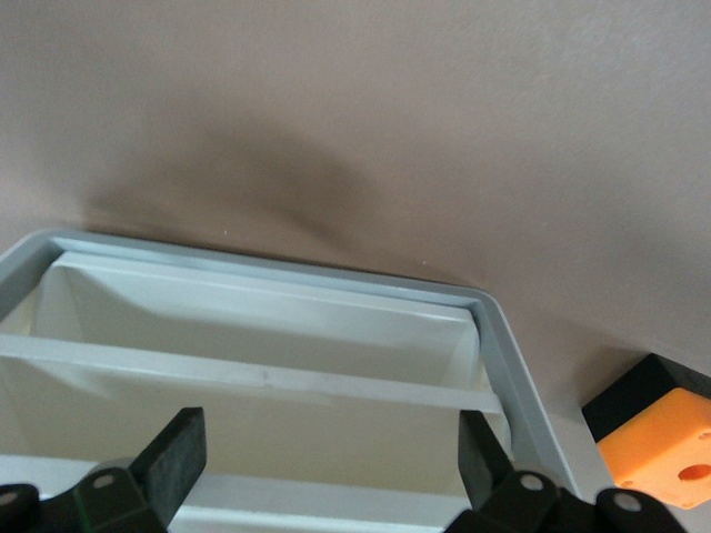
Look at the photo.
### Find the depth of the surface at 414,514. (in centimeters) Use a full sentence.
The surface at 414,514 lies at roughly 16.4cm from the camera.

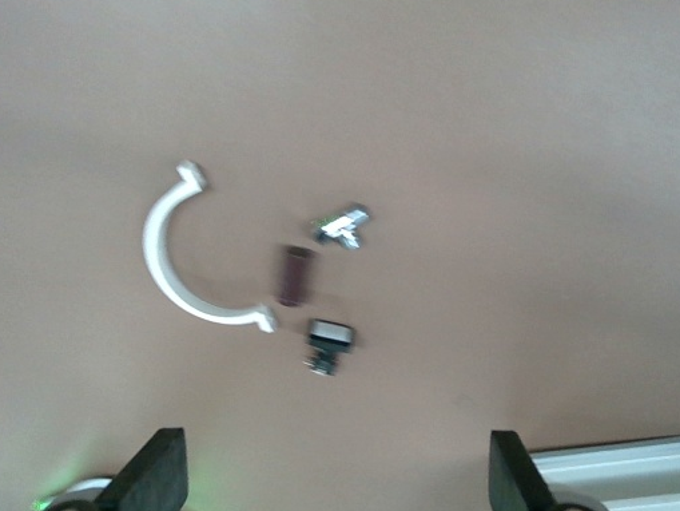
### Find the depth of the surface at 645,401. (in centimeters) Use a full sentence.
The surface at 645,401 lies at roughly 60.9cm from the camera.

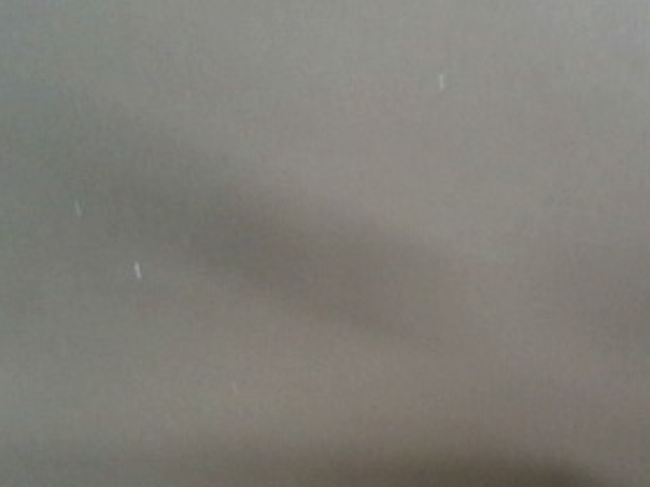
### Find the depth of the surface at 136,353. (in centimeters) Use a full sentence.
The surface at 136,353 lies at roughly 30.0cm from the camera.

